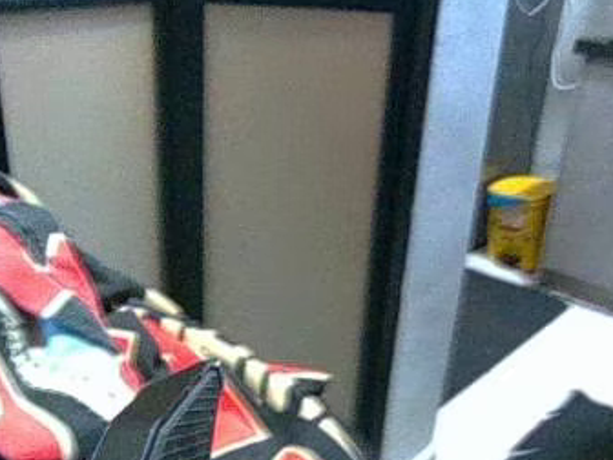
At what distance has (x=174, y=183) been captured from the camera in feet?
2.702

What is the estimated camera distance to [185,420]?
94 millimetres

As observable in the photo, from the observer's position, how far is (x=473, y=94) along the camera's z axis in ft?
3.704

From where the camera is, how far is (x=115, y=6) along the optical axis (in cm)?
73.5

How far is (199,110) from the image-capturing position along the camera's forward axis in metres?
0.817

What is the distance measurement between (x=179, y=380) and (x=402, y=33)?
95.5 cm

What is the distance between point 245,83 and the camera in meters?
0.860

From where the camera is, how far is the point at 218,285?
35.54 inches

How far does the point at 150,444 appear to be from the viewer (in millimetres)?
87

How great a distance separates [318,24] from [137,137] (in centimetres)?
26.2

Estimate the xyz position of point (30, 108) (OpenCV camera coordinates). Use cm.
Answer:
(-24.7, -10.7, 70.0)

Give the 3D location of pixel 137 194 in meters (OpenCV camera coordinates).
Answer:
(-0.178, -0.036, 0.813)

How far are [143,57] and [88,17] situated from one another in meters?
0.072

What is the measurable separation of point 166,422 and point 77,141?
2.278ft

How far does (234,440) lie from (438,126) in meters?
0.886

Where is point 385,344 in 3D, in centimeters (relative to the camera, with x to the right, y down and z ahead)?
(12.7, 18.3, 116.7)

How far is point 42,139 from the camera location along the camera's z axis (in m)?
0.720
